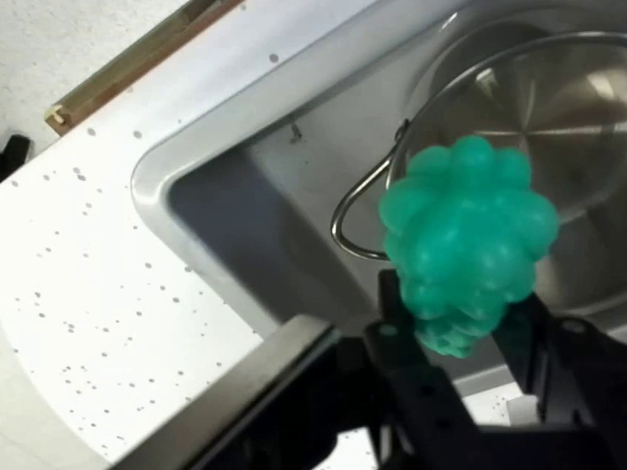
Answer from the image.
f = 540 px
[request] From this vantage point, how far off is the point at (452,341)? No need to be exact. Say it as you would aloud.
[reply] Fifteen centimetres.
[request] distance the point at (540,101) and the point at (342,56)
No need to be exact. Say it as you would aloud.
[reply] Nine centimetres.
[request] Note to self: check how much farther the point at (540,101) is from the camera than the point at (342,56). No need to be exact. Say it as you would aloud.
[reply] Four centimetres.
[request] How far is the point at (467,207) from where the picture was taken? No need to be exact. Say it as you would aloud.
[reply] Thirteen centimetres.
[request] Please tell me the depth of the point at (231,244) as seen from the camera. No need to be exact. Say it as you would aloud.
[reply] Twenty-five centimetres.
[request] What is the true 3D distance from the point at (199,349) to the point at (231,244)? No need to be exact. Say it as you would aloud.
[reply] Seven centimetres.
